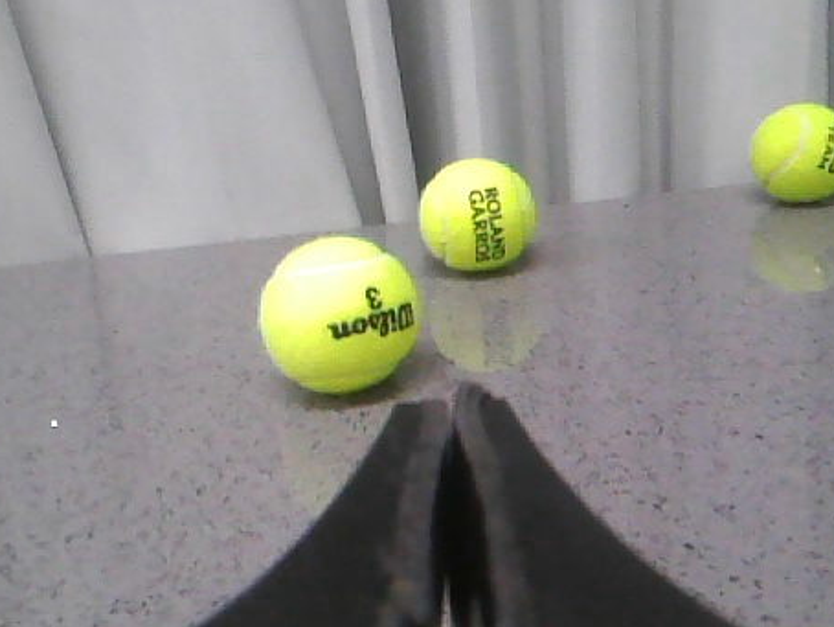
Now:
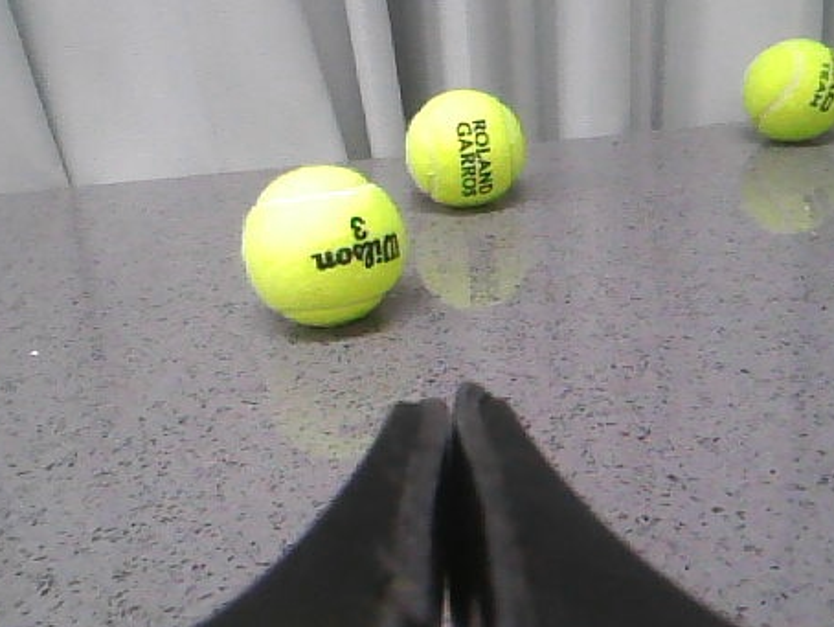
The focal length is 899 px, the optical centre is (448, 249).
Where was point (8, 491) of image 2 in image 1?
[27, 563]
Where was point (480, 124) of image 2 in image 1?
[492, 191]
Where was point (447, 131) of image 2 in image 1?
[459, 199]
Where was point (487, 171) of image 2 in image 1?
[500, 237]
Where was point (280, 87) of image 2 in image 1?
[296, 156]
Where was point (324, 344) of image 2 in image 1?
[339, 412]
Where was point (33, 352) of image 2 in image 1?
[53, 422]
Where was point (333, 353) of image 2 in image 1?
[349, 421]
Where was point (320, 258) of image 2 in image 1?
[336, 328]
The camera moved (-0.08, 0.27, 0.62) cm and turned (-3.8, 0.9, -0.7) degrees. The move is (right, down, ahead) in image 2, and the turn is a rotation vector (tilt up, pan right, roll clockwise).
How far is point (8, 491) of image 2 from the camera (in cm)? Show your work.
Same point in image 1: (27, 563)
Lens distortion: small
Without the rotation = (27, 563) rotated by (3.8, -0.9, 0.7) degrees = (15, 494)
Disparity in x = 15 - 8 = 7 px, too small to triangulate
Depth by eye: about 29.2 cm
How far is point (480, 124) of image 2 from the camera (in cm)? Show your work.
Same point in image 1: (492, 191)
Lens distortion: small
Without the rotation = (492, 191) rotated by (3.8, -0.9, 0.7) degrees = (479, 131)
Disparity in y = 131 - 124 = 7 px, too small to triangulate
Depth by eye: about 49.6 cm
